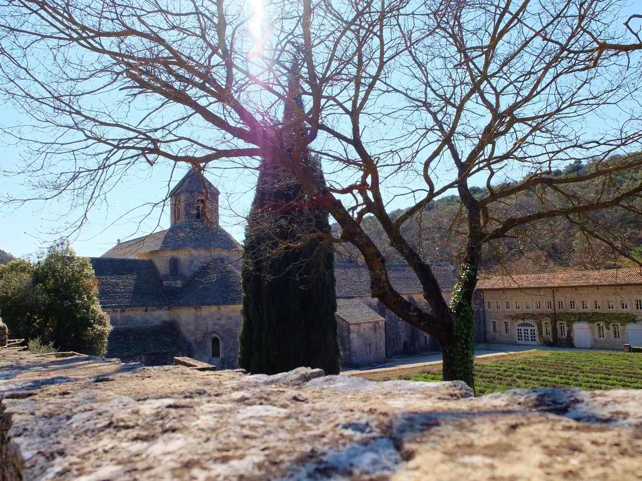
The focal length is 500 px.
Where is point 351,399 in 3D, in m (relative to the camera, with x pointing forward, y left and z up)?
(2.22, -0.13, -0.70)

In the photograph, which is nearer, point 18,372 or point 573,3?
point 18,372

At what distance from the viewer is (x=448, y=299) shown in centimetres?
4094

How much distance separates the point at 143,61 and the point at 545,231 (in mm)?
7264

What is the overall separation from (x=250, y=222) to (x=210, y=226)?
886 millimetres

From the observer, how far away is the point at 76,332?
57.6 feet

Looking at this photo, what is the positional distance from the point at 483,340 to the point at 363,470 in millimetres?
42983

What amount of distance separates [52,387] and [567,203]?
955cm

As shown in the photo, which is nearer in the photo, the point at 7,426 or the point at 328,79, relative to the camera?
the point at 7,426

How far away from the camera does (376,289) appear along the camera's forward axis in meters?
7.52

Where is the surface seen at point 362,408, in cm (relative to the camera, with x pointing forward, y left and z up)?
(198, -16, -66)

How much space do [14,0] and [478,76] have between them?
6311mm

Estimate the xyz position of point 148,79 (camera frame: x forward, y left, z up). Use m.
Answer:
(6.50, 2.22, 2.08)

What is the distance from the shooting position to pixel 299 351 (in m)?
17.7

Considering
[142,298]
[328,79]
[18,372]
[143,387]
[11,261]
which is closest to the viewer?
[143,387]

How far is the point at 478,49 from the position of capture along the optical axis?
6.34 meters

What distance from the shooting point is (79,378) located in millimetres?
3656

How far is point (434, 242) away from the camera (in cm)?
1063

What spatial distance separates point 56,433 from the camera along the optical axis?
6.71ft

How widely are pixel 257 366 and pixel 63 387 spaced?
15.0 metres

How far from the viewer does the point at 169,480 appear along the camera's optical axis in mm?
1402

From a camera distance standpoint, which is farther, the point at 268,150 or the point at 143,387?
the point at 268,150

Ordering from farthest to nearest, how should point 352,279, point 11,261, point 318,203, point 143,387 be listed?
1. point 352,279
2. point 11,261
3. point 318,203
4. point 143,387
